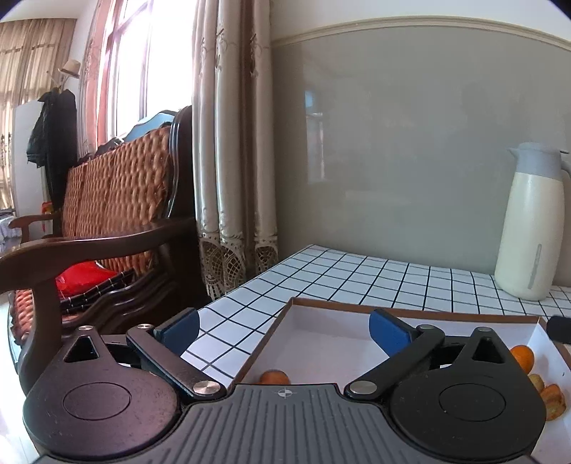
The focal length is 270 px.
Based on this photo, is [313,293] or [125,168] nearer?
[313,293]

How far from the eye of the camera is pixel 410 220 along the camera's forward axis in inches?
20.80

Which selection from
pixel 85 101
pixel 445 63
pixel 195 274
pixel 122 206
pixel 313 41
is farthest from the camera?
pixel 85 101

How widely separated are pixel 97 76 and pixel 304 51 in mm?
1629

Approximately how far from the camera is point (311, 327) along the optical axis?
306 mm

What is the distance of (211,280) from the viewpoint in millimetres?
674

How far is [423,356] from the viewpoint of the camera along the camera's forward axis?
72 millimetres

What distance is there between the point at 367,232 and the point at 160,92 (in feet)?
3.810

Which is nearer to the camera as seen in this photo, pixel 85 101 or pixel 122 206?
pixel 122 206

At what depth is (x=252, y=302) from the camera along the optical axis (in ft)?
1.292

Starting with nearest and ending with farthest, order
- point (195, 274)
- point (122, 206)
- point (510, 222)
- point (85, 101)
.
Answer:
point (510, 222), point (195, 274), point (122, 206), point (85, 101)

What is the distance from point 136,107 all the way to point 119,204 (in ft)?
2.229

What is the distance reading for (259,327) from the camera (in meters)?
0.331

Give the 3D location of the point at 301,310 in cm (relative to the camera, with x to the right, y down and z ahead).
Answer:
(1.8, 7.4, 30.5)

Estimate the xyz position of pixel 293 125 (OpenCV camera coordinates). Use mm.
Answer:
(20, -301, 618)

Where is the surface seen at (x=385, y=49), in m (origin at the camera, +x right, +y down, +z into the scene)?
(0.224, -0.443, 0.446)

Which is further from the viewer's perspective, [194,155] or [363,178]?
[194,155]

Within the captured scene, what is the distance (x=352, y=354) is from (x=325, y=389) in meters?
0.231

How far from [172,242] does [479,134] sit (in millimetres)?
773

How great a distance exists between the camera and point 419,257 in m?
0.533

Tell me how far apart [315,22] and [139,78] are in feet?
3.540

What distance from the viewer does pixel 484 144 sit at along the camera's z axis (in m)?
0.398

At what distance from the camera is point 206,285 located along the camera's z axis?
26.99 inches
